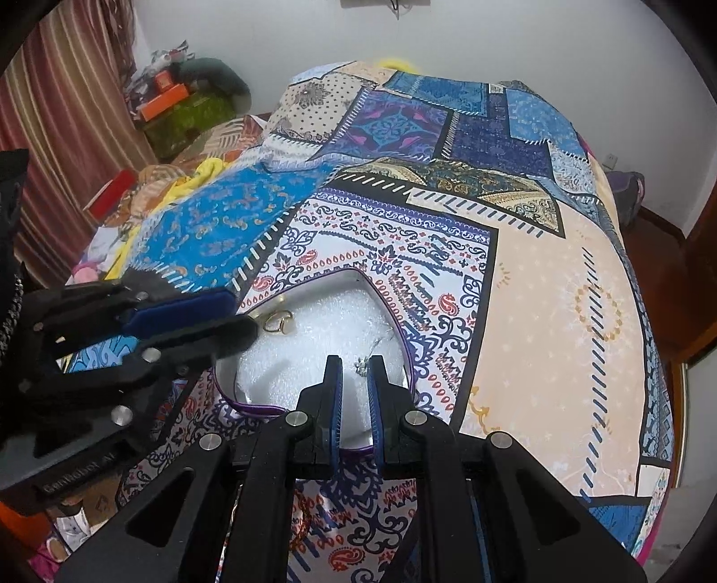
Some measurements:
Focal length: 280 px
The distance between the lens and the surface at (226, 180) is 340 mm.
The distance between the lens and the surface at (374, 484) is 113 mm.
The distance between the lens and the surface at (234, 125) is 874 mm.
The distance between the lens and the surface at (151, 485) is 43 mm.
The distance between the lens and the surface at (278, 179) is 320 mm.
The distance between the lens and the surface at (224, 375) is 126 mm.
